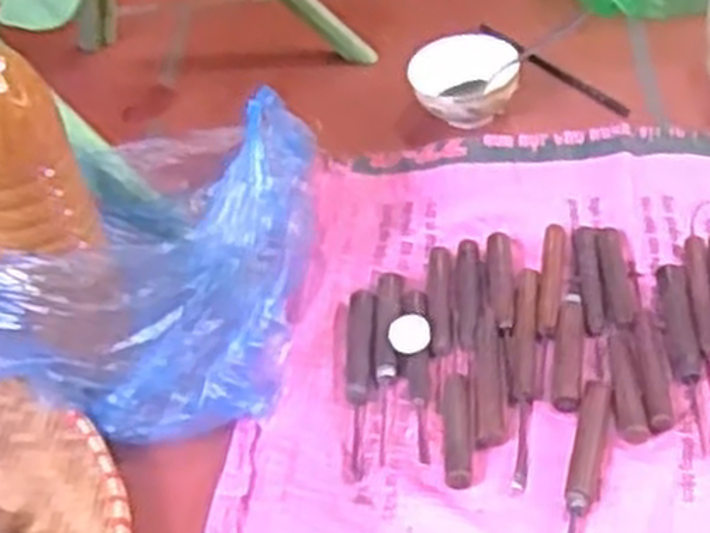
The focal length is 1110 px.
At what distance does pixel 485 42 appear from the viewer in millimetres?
1092

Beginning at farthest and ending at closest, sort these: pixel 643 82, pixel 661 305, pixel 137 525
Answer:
1. pixel 643 82
2. pixel 661 305
3. pixel 137 525

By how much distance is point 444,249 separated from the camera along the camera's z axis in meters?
0.944

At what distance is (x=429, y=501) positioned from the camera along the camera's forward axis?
30.61 inches

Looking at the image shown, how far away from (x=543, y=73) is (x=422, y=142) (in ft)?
0.483

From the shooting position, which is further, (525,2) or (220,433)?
(525,2)

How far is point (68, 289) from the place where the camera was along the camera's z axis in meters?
0.801

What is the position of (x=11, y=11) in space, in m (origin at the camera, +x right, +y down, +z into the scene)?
(-0.267, -0.200, 0.909)

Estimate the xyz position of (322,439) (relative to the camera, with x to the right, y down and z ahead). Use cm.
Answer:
(-2.3, 12.8, 82.8)

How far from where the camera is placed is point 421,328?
0.874 m

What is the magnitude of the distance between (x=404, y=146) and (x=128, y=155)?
0.267 meters

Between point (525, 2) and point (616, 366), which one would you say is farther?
point (525, 2)

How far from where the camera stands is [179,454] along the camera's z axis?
0.845 metres

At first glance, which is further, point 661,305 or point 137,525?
point 661,305

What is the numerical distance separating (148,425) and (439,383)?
0.219 meters

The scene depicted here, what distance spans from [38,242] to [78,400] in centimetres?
11.7

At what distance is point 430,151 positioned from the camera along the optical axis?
1038 millimetres

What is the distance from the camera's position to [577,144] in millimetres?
992

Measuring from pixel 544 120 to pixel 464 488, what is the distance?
450 millimetres

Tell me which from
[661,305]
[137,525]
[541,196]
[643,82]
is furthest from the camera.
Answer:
[643,82]

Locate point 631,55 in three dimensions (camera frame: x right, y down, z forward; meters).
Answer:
(0.290, -0.221, 1.137)

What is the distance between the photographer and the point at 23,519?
2.702ft

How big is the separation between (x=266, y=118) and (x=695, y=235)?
0.372 m
